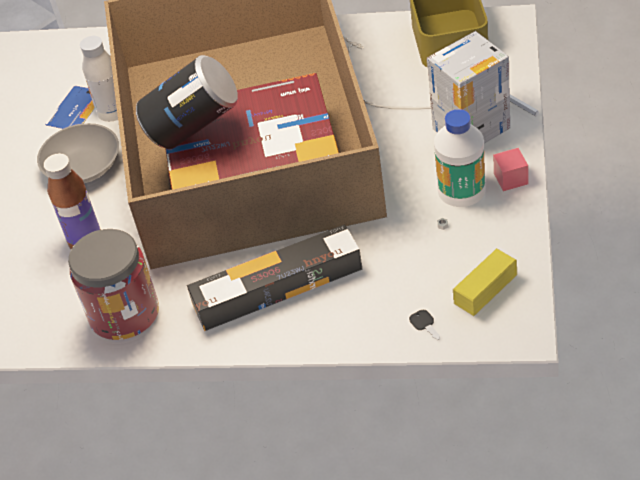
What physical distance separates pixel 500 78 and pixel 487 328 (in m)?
0.335

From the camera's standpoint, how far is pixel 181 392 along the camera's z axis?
2230 mm

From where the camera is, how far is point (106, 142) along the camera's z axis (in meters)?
1.746

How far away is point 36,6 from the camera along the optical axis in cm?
264.7

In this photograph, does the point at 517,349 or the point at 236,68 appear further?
the point at 236,68

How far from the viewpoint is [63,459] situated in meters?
2.166

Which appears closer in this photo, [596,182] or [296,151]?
[296,151]

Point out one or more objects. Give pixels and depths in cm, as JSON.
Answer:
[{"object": "bowl", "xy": [82, 149], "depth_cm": 175.7}, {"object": "bin", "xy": [445, 23], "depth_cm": 184.6}]

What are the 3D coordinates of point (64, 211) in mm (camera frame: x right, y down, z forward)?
(-311, -35, 1577)

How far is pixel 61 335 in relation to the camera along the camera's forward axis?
1.546 m

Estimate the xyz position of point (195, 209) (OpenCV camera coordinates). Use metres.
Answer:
(-0.148, -0.036, 1.540)

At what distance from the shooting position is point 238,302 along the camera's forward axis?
59.49 inches

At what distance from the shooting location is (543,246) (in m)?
1.548

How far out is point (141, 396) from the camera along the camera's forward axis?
2235mm

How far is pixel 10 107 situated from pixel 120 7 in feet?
0.715

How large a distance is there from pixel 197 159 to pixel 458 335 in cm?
40.5

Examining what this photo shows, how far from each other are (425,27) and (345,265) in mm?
467

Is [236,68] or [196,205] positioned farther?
[236,68]
